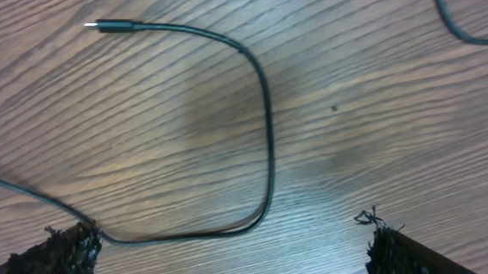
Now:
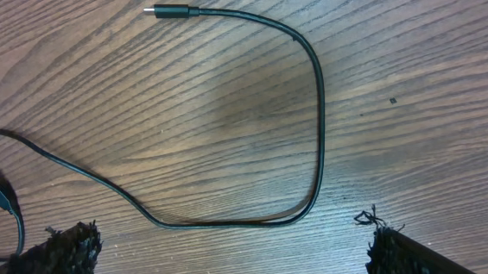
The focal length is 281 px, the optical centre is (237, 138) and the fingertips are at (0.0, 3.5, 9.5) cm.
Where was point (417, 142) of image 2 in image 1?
[359, 146]
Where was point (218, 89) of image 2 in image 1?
[168, 102]
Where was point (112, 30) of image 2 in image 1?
[56, 44]
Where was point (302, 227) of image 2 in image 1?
[259, 235]
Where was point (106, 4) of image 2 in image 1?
[48, 18]
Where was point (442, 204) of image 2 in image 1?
[385, 203]
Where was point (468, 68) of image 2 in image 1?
[398, 76]
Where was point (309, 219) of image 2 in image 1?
[265, 226]
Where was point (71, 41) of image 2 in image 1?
[10, 56]
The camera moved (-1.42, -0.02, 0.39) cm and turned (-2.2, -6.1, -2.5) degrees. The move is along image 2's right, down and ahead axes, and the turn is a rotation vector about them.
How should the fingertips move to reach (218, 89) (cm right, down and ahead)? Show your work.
In image 1: (168, 102)
Lens distortion: small
Corrected for the turn = (168, 102) rotated by (2.2, 6.1, 2.5) degrees = (201, 89)
Shift in x = 201 − 218 = -17 px
Pixels from centre = 201 − 237 = -36 px
Depth = (focal length × move right − pixels from centre × move ahead) / shift = (281 × (-1.42) − (-36) × 0.39) / (-17) = (-399.02 − (-14.04)) / (-17) = -384.98 / (-17) = 22.6 cm
Right of the camera = (x − centre x) × depth / focal length = (218 − 237) × 22.6 / 281 = -1.5 cm
Down from the camera = (y − centre y) × depth / focal length = (89 − 138) × 22.6 / 281 = -3.9 cm
Offset = (right, down, depth) − fingertips = (-1.5, -3.9, 22.6) − (0.0, 3.5, 9.5) = (-1.5, -7.4, 13.1) cm
Between the fingers? no
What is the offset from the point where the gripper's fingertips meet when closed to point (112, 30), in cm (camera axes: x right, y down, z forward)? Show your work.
In image 1: (56, 44)
Lens distortion: small, but there's too little parallax to triangulate reliably
Depth ≈ 22.1 cm
Right of the camera = (x − centre x) × depth / focal length = (112 − 237) × 22.1 / 281 = -9.8 cm
Down from the camera = (y − centre y) × depth / focal length = (30 − 138) × 22.1 / 281 = -8.5 cm
Offset = (right, down, depth) − fingertips = (-9.8, -8.5, 22.1) − (0.0, 3.5, 9.5) = (-9.8, -12.0, 12.6) cm
Between the fingers? no
